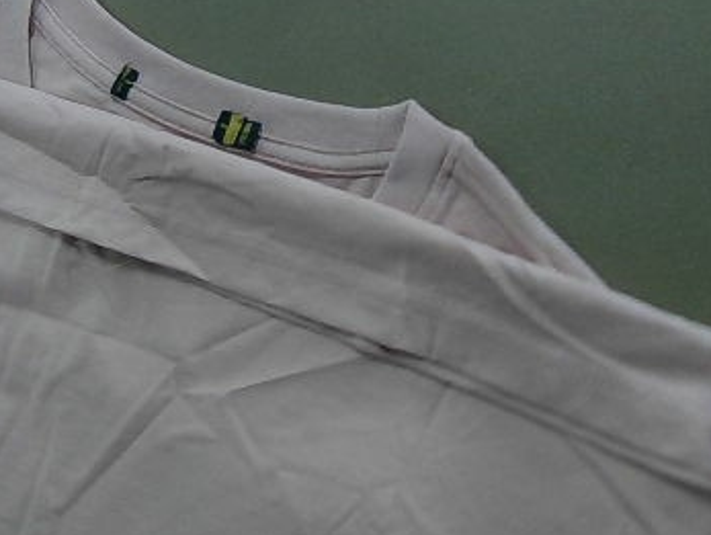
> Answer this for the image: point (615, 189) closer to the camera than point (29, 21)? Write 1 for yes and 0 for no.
1
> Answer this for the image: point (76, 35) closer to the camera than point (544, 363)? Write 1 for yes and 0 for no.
0
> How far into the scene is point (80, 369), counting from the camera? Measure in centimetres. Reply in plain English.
Judging by eye, point (80, 369) is 34.2 cm from the camera.
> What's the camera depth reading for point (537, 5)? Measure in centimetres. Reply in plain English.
Relative to the camera, point (537, 5) sits at a depth of 31.6 cm.
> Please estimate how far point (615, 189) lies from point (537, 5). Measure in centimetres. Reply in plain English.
The straight-line distance between point (615, 189) and point (537, 5) is 6.7 cm.
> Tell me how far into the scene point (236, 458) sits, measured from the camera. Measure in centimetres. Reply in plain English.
Relative to the camera, point (236, 458) sits at a depth of 32.9 cm.
